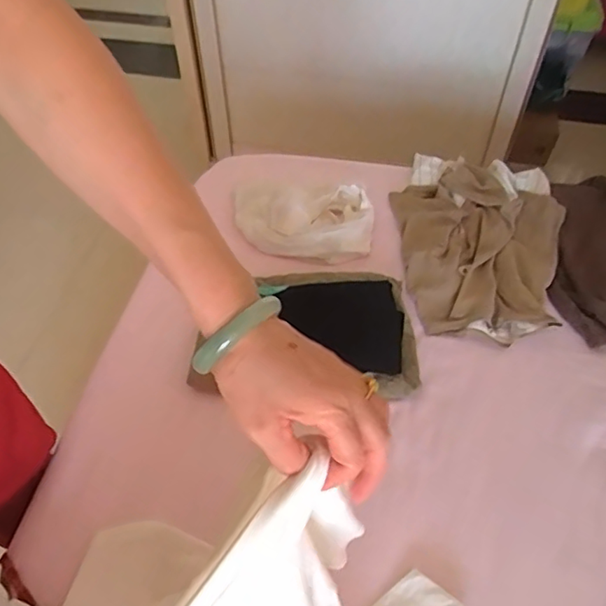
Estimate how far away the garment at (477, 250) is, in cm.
87.9
